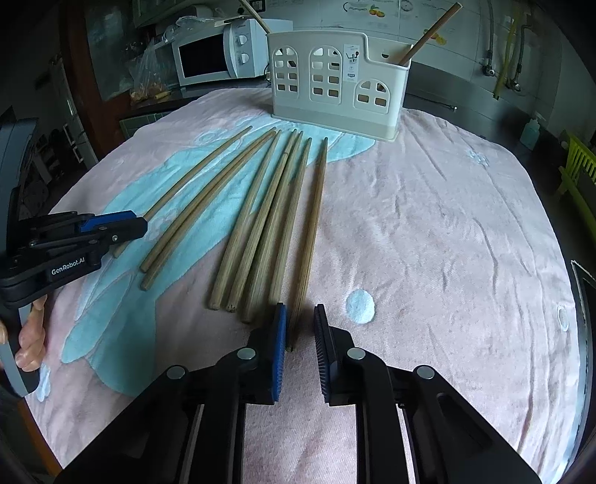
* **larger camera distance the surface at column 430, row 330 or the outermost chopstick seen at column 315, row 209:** the outermost chopstick seen at column 315, row 209
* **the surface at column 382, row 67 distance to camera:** 18 centimetres
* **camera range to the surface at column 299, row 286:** 14 centimetres
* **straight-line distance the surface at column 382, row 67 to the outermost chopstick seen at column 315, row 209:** 20 centimetres
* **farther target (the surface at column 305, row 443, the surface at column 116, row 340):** the surface at column 116, row 340
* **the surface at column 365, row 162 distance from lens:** 22 centimetres
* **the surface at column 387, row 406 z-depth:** 5 centimetres
